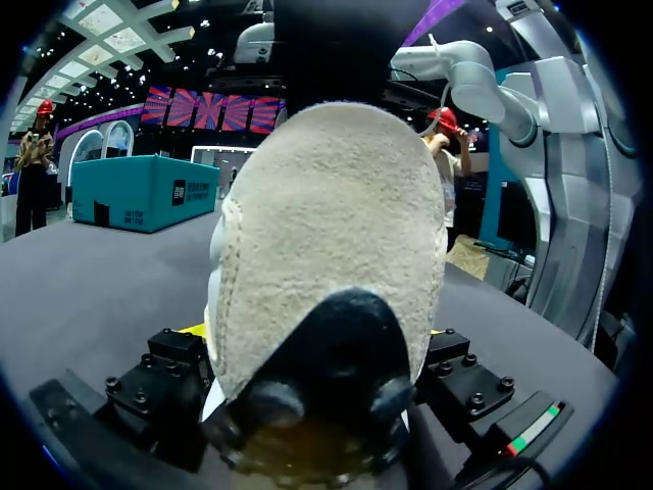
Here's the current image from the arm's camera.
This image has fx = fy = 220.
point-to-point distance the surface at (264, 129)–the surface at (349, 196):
550 centimeters
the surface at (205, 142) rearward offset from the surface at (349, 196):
417 centimeters
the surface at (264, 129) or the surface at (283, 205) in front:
The surface at (283, 205)
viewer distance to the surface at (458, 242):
193 centimeters
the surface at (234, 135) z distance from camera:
440 centimeters
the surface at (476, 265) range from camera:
159 centimeters
